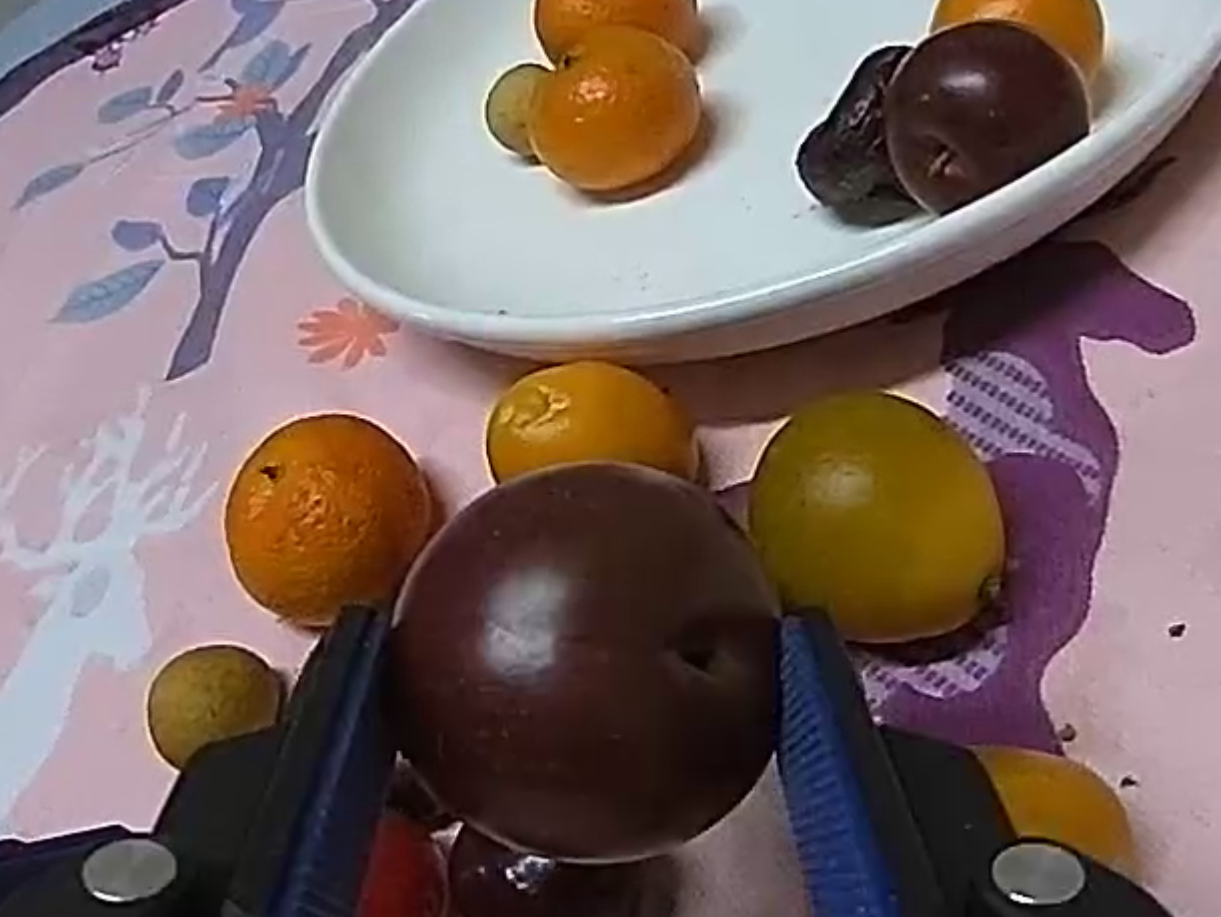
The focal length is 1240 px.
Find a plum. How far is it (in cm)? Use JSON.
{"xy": [583, 689], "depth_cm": 11.3}
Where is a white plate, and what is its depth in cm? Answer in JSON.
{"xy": [1183, 89], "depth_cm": 20.5}
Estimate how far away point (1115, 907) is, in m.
0.070
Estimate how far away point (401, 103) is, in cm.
36.3
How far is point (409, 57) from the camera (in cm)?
37.6
